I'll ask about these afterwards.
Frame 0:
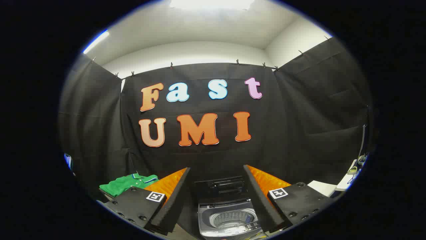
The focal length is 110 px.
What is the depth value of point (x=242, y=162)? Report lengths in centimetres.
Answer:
100.8 cm.
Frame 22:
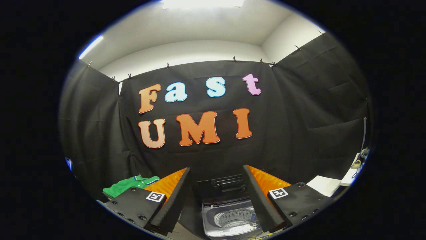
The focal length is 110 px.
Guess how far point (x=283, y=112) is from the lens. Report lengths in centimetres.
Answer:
111.4 cm.
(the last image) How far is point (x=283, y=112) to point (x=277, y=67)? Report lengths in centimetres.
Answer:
84.0 cm.
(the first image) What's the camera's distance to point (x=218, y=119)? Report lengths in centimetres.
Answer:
105.0 cm.
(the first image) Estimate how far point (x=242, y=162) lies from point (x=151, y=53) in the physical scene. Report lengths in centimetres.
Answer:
225.7 cm.
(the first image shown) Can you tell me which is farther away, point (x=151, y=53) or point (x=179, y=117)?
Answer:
Point (x=151, y=53).
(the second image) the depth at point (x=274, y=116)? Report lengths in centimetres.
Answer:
109.3 cm.
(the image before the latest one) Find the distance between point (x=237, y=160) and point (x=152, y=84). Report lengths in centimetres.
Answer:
137.7 cm.
